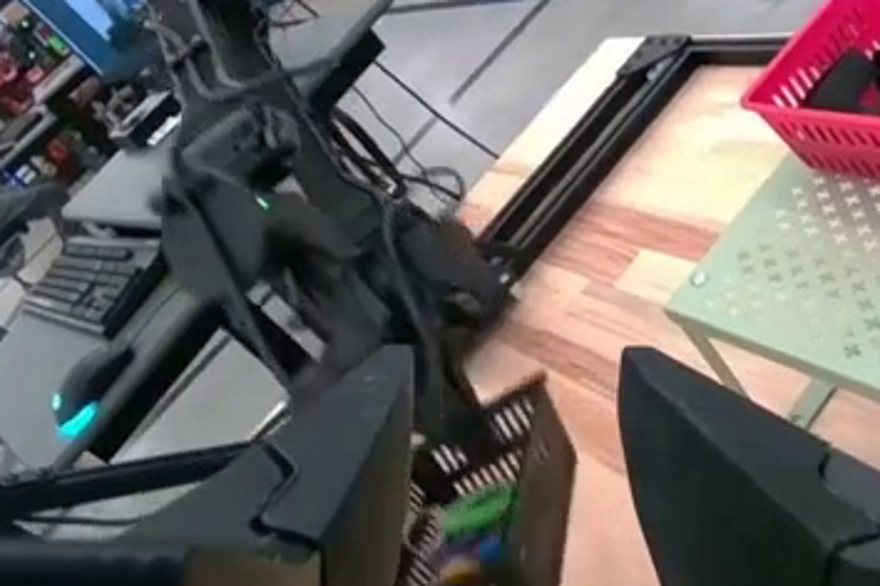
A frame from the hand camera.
Measured along the approach axis, the fingertips are short of the black basket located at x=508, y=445 by 29.1 centimeters.
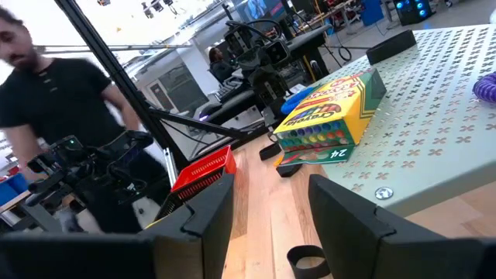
Measured along the approach axis, the fingertips are short of the yellow-orange crayon box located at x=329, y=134 by 10.2 centimeters.
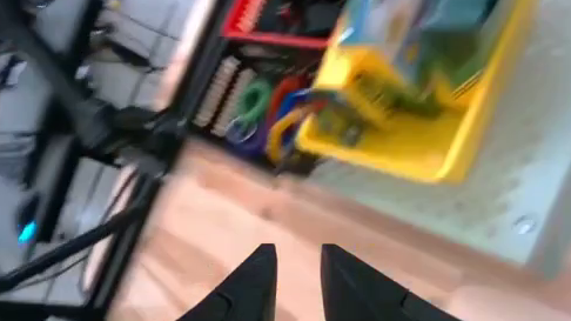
Measured along the approach axis, the fingertips are short of the yellow basket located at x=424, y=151 by 15.8 centimeters.
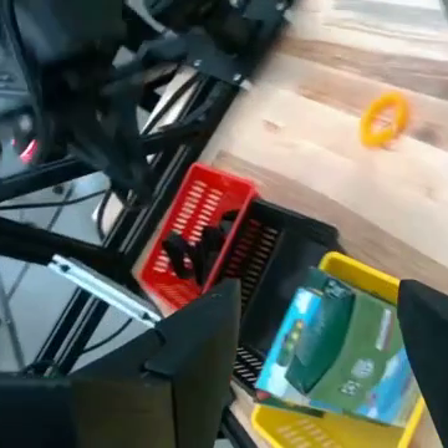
Measured along the approach axis, the fingertips are short of the yellow basket located at x=294, y=429 by 14.7 centimeters.
